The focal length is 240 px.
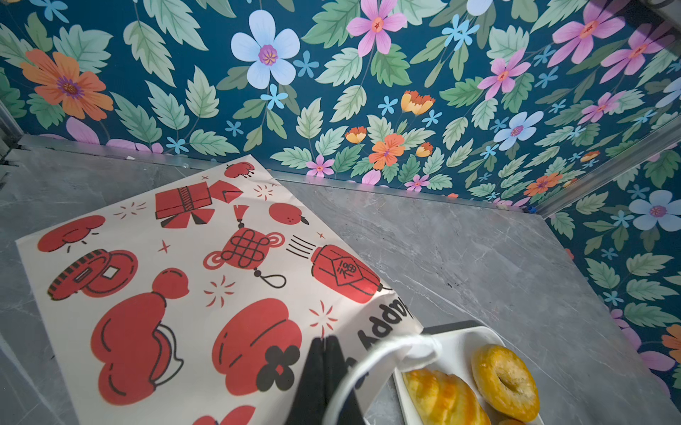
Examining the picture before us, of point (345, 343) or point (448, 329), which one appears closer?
point (345, 343)

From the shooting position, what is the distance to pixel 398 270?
0.418 metres

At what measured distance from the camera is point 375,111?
0.409 meters

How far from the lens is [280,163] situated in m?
0.463

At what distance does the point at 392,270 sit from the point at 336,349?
0.351 m

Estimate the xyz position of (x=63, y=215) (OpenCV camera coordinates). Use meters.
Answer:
(-0.331, 0.000, 0.297)

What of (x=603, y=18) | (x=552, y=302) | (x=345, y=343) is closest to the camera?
(x=345, y=343)

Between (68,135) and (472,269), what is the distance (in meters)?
0.738

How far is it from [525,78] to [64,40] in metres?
0.654

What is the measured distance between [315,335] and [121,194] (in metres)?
0.357

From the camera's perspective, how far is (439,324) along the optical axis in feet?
1.267

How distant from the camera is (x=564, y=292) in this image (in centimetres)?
53.6

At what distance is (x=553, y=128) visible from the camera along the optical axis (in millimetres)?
491

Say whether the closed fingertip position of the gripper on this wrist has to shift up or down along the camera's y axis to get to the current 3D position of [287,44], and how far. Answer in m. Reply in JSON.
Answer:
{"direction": "up", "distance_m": 0.264}

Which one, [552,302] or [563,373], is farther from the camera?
[552,302]

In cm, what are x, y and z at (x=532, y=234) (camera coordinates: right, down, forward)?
(54.3, 4.7, 62.3)

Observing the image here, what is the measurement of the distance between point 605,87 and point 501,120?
17.4 cm

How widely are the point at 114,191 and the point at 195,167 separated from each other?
0.376 ft

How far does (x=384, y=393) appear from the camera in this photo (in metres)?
0.305

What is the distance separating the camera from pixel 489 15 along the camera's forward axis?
0.319 m

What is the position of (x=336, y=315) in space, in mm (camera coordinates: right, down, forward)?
(6, 57, 146)

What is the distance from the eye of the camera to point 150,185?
0.356 m

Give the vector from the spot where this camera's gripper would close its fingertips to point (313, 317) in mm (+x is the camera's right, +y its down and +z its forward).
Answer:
(-7, 7, 52)

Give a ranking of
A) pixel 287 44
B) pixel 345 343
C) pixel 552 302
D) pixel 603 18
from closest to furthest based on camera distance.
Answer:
pixel 345 343 → pixel 287 44 → pixel 603 18 → pixel 552 302

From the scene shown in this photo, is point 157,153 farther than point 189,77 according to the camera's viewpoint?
Yes

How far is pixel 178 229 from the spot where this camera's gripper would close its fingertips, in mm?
163

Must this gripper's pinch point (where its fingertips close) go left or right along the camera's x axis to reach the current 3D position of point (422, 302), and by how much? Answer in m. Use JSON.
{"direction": "right", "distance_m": 0.161}
